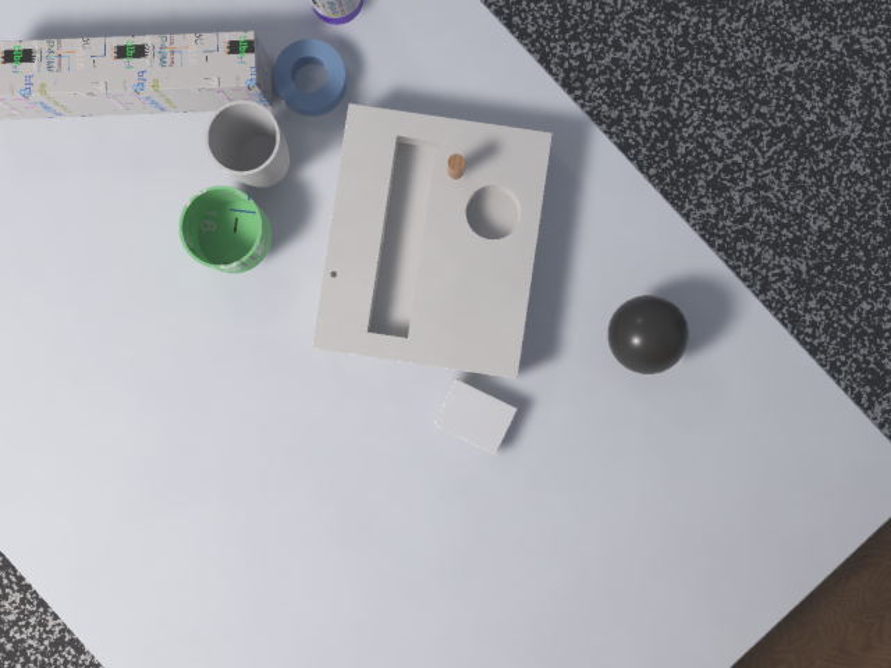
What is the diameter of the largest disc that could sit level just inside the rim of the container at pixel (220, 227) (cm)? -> 6.4 cm.
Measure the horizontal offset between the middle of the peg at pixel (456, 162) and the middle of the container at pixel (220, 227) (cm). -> 20.0 cm.
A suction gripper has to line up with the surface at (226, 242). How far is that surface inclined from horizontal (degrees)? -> 0 deg.
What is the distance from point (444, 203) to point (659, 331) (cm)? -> 20.4 cm.
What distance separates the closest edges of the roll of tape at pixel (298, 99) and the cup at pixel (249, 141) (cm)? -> 2.5 cm.
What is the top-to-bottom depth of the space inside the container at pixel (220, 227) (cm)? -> 4.4 cm.
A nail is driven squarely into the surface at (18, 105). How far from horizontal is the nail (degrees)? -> 0 deg.
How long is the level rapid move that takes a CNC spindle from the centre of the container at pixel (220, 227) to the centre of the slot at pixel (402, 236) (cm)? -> 15.0 cm.
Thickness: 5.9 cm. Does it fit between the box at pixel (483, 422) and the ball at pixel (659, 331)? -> Yes.
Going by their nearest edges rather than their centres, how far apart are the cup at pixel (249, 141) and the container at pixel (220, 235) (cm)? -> 0.7 cm.
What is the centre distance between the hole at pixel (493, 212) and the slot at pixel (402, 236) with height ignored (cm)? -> 7.8 cm.
